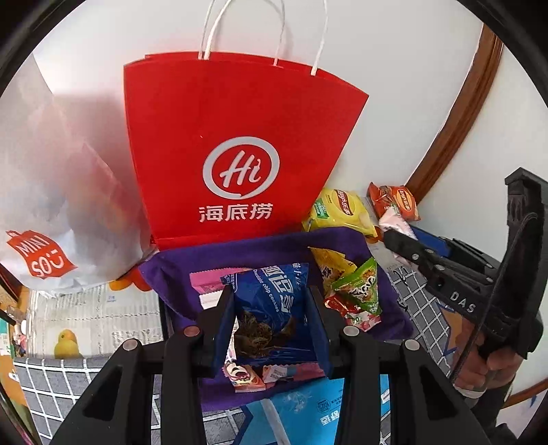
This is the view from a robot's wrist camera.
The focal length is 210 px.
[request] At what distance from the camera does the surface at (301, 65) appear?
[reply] 20.4 cm.
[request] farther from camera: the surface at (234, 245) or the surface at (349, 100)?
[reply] The surface at (234, 245).
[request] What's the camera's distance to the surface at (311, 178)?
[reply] 25.3 cm.
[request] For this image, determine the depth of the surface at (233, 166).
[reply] 20.9 cm.
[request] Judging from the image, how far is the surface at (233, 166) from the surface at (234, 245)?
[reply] 12.5 cm.
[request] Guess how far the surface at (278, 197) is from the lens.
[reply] 26.6 cm.
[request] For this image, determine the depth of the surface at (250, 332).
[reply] 10.7 cm.
